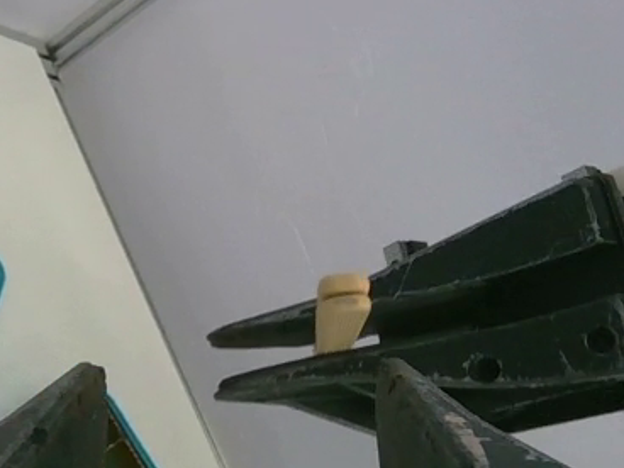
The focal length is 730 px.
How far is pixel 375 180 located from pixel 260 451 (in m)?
0.341

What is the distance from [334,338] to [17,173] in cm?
56.9

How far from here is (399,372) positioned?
13.4 centimetres

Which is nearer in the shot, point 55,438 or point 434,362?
point 55,438

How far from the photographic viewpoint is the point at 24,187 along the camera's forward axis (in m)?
0.698

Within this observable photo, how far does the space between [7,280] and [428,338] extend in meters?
0.485

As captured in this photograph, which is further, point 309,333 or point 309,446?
point 309,446

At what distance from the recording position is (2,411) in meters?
0.534

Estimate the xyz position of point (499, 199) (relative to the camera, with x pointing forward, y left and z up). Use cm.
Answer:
(77.6, -19.0, 3.4)

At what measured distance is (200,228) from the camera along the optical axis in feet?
2.882

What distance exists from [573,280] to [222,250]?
0.672m

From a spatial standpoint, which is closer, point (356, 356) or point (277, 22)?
point (356, 356)

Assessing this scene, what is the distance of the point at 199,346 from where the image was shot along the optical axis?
2.864 feet

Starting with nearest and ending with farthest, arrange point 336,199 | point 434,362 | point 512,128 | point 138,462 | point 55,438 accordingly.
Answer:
point 55,438 → point 434,362 → point 138,462 → point 512,128 → point 336,199

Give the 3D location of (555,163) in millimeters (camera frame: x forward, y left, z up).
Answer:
(760, -241, 69)

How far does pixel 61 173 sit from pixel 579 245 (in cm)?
65.6

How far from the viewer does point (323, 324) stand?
0.720 ft

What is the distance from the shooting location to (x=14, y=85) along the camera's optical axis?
2.529 feet

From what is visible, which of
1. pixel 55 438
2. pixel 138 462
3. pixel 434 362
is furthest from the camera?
pixel 138 462

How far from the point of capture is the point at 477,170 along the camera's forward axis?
78.2cm

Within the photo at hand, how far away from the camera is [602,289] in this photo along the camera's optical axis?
8.57 inches

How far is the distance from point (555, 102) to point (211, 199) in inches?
15.34

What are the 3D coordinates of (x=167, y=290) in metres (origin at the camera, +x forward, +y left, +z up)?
(0.891, 0.180, -0.070)
